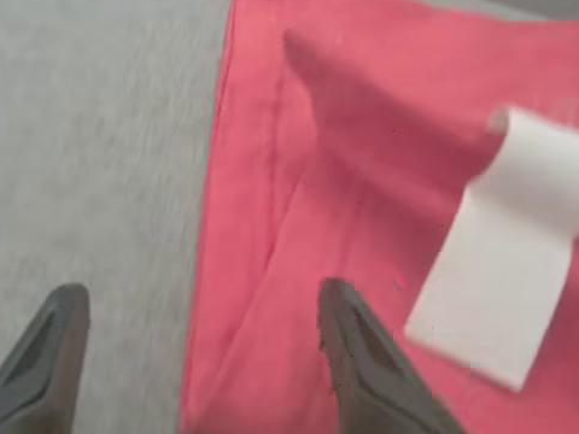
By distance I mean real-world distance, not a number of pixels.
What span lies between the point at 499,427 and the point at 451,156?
0.183ft

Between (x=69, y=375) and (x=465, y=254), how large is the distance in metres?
0.08

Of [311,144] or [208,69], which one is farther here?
[208,69]

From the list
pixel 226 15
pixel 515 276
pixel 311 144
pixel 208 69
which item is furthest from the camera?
pixel 226 15

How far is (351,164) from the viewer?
14.5cm

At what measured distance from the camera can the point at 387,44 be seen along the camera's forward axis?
0.23 metres

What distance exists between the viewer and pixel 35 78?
16.5cm

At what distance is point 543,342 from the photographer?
130 millimetres

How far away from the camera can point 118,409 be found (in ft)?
0.35

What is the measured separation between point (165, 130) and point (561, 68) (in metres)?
0.16

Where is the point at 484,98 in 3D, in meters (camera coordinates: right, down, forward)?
(0.063, -0.039, 0.206)

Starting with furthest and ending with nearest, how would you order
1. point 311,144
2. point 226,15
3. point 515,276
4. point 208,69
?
point 226,15
point 208,69
point 311,144
point 515,276

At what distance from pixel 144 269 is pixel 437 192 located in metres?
0.07

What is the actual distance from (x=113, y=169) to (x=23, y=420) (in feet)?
0.29

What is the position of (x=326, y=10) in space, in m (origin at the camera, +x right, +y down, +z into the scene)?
(0.013, -0.077, 0.228)

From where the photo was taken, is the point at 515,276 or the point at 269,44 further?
the point at 269,44

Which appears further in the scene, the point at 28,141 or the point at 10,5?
the point at 10,5

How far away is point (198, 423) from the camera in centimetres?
10.6

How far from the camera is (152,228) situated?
0.14 meters

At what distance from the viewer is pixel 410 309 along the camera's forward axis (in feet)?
0.43

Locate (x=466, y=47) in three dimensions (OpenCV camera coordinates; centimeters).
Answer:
(6.6, -6.4, 23.8)

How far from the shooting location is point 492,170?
129 millimetres

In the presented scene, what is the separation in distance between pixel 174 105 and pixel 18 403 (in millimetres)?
116
